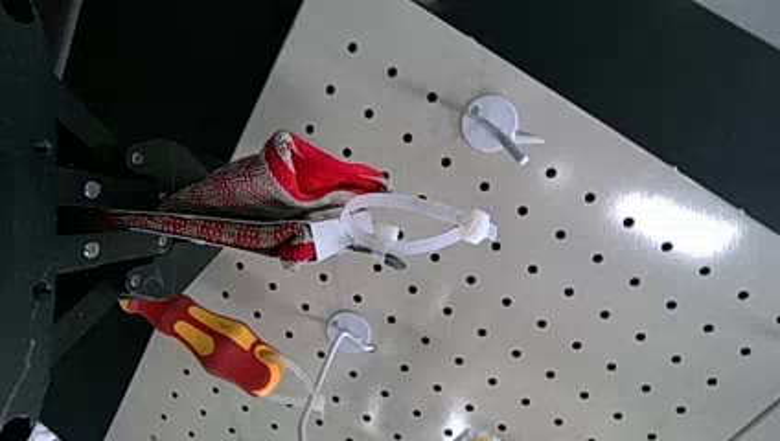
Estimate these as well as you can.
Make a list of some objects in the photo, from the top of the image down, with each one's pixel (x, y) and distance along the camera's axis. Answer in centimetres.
1. white peg hook: [490, 124]; 23.9 cm
2. white pegboard: [619, 298]; 25.9 cm

